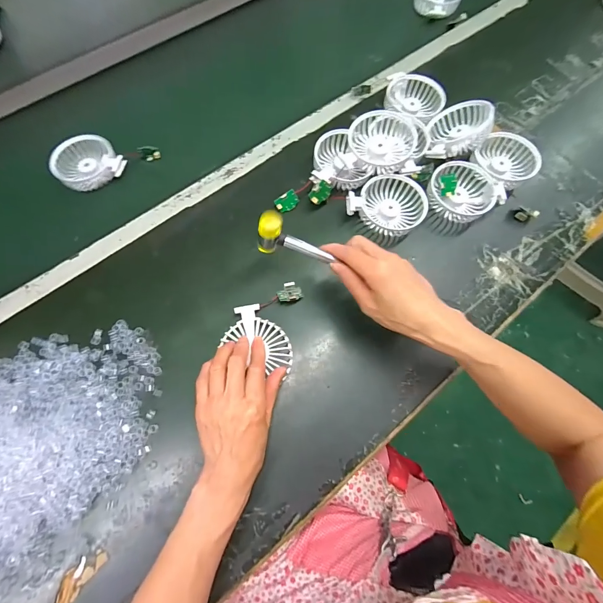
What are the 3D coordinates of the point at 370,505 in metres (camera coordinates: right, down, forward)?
(0.088, 0.263, 0.432)

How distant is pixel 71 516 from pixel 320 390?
286 mm

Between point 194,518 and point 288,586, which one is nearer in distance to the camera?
point 194,518

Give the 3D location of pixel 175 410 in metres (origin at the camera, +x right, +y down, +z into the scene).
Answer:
(-0.147, 0.125, 0.373)

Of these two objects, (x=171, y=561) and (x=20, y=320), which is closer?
(x=171, y=561)

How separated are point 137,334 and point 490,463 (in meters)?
1.081

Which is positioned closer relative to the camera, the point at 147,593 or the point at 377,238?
the point at 147,593

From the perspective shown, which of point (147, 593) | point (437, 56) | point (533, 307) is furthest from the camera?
point (533, 307)

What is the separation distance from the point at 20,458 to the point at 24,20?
0.900m

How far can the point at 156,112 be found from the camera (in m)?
0.730

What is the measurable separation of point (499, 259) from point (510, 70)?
0.395 metres

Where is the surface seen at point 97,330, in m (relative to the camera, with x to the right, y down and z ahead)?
(-0.251, 0.035, 0.390)

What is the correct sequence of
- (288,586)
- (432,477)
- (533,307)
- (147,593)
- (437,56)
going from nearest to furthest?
(147,593) < (288,586) < (437,56) < (432,477) < (533,307)

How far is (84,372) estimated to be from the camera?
36.9cm

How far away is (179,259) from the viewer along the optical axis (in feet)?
1.366

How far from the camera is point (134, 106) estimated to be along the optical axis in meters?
0.695

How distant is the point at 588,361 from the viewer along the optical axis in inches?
43.53

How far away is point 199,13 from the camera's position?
2.210ft

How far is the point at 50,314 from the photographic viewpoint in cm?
39.6

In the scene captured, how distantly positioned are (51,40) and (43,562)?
0.987 m

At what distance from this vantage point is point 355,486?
17.36 inches

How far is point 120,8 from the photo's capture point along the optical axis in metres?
0.794

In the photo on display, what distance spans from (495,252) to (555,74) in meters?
0.407
